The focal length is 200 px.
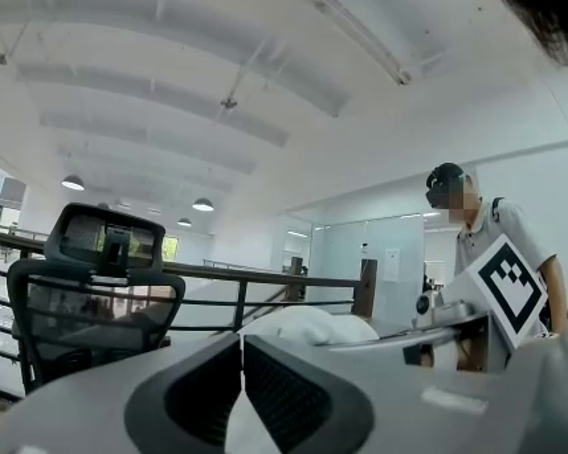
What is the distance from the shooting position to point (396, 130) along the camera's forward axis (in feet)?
7.90

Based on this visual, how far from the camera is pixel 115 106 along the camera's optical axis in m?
2.59

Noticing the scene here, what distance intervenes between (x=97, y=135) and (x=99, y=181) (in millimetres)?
1927

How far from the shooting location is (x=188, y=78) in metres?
2.48

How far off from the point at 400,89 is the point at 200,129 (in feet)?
11.47

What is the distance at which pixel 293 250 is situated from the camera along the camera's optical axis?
502.3 cm

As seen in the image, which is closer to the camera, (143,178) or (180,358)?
(180,358)

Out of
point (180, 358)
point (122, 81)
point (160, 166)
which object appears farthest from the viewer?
point (160, 166)

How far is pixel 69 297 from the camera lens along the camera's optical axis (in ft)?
1.00

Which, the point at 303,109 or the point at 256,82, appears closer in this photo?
the point at 256,82

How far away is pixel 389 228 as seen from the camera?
4113mm

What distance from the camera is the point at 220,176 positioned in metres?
5.13

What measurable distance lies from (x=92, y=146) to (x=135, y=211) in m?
2.65

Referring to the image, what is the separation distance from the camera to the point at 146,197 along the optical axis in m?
5.36

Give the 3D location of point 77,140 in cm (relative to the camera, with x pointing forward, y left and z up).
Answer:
(288.9, 460.3, 211.2)

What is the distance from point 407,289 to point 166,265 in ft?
13.36

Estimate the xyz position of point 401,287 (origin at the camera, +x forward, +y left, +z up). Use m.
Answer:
(3.632, -2.308, -1.137)

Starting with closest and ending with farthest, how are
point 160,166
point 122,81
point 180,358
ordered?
point 180,358, point 122,81, point 160,166

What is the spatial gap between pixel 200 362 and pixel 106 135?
5.17 meters

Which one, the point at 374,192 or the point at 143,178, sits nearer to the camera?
the point at 374,192

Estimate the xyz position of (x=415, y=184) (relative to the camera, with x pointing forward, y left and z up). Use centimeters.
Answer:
(245.5, -171.8, 55.0)

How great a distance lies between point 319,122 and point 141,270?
151.04 inches

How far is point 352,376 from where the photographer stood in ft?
0.22
